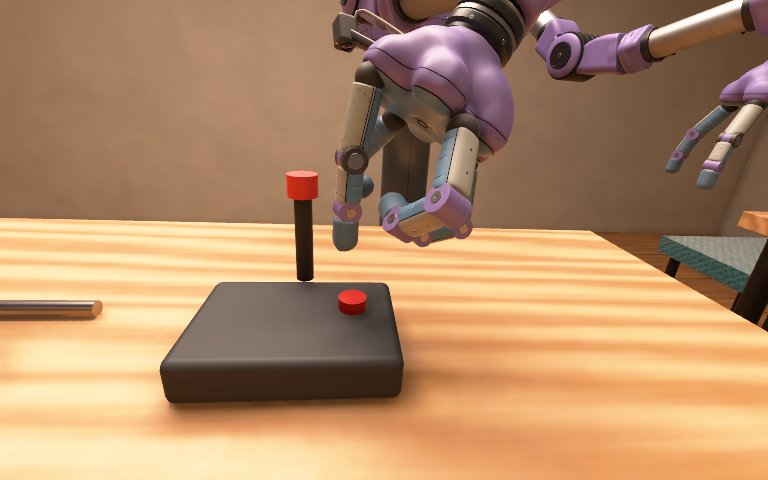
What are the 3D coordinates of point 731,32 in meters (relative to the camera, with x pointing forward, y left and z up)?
(0.588, -0.568, 0.339)

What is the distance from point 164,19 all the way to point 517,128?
2.516 metres

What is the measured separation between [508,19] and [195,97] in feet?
8.980

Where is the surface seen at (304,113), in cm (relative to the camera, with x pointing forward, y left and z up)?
(257.0, 56.8, 90.3)

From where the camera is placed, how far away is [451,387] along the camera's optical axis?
11.92 inches

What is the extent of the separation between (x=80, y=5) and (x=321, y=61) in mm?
1493

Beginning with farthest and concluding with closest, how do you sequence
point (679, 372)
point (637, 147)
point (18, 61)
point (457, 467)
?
point (637, 147)
point (18, 61)
point (679, 372)
point (457, 467)

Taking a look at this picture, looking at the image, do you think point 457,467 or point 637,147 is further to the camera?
point 637,147

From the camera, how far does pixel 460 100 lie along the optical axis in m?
0.237

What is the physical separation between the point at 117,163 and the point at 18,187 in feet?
2.426

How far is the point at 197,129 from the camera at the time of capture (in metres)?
2.552

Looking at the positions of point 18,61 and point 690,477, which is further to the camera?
point 18,61

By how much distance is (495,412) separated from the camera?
11.05 inches

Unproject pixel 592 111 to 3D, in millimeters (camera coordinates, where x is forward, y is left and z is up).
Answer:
(2730, -1582, 975)

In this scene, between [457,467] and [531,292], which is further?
[531,292]

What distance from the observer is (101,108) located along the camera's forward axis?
96.62 inches

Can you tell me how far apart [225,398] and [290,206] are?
2.644 meters

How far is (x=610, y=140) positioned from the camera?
9.269ft

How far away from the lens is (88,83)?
7.851ft

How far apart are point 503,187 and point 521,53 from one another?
96.2 centimetres

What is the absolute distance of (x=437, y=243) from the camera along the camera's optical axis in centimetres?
60.6

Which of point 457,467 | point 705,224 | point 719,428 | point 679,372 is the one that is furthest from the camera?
point 705,224

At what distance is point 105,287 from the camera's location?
42.2 cm
